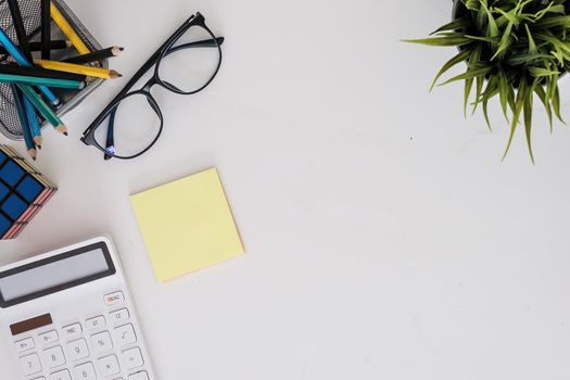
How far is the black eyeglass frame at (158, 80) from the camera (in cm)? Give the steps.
Opposite edges: (215, 35), (104, 157)
Physical span across the line of sight ≈ 19.5 cm
Span in pixels = √((215 − 104)² + (157 − 35)²) = 165 px
Focal length ≈ 580 px
Depth = focal length × physical span ÷ span in pixels = 580 × 19.5 ÷ 165 = 68.5 cm
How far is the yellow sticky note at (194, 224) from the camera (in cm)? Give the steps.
Opposite edges: (142, 240), (231, 209)
Physical span across the line of sight ≈ 11.4 cm
Span in pixels = √((231 − 142)² + (240 − 209)²) = 94 px
Depth = focal length × physical span ÷ span in pixels = 580 × 11.4 ÷ 94 = 70.3 cm
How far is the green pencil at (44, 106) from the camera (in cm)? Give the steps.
Opposite edges: (21, 83), (66, 135)
Physical span across the line of sight ≈ 7.1 cm
Span in pixels = √((66 − 21)² + (135 − 83)²) = 69 px
Depth = focal length × physical span ÷ span in pixels = 580 × 7.1 ÷ 69 = 59.7 cm
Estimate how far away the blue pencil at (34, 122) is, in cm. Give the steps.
Opposite edges: (25, 95), (38, 148)
Physical span across the line of sight ≈ 5.8 cm
Span in pixels = √((38 − 25)² + (148 − 95)²) = 55 px
Depth = focal length × physical span ÷ span in pixels = 580 × 5.8 ÷ 55 = 61.2 cm
